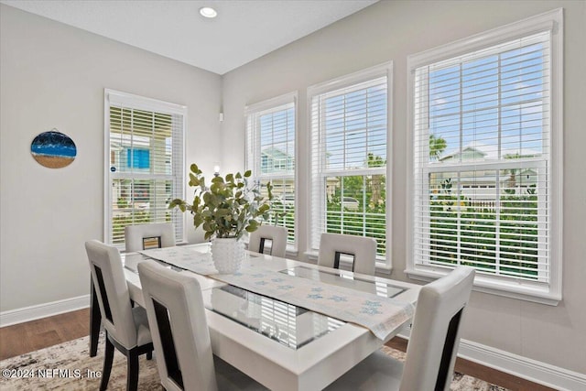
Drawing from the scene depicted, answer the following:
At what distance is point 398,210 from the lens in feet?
9.12

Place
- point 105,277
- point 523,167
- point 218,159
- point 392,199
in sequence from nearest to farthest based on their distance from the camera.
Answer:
1. point 105,277
2. point 523,167
3. point 392,199
4. point 218,159

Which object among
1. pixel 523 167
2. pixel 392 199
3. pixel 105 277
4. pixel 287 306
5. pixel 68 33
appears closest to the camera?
pixel 287 306

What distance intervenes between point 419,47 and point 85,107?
11.0 feet

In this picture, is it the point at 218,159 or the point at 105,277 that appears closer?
the point at 105,277

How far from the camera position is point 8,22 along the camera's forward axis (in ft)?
9.87

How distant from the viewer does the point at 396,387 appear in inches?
50.8

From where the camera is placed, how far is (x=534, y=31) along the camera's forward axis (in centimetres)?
211

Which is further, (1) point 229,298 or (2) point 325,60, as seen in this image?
(2) point 325,60

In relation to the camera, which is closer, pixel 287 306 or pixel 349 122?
pixel 287 306

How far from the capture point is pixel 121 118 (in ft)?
12.4

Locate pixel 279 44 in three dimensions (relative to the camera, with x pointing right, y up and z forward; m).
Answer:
(-0.15, 1.72, 3.70)

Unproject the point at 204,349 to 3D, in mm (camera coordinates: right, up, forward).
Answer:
(-308, -536, 1136)

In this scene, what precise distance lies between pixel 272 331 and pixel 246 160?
3.36m

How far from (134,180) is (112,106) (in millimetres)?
873

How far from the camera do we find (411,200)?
2.69 m

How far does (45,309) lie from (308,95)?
342 cm

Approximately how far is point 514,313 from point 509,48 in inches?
71.2

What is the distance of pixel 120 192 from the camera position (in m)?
3.80

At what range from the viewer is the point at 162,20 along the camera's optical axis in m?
3.21

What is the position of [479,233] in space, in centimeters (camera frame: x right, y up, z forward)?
(135, -28, 237)

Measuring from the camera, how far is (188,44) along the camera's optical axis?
3.71m

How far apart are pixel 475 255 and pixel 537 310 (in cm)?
48
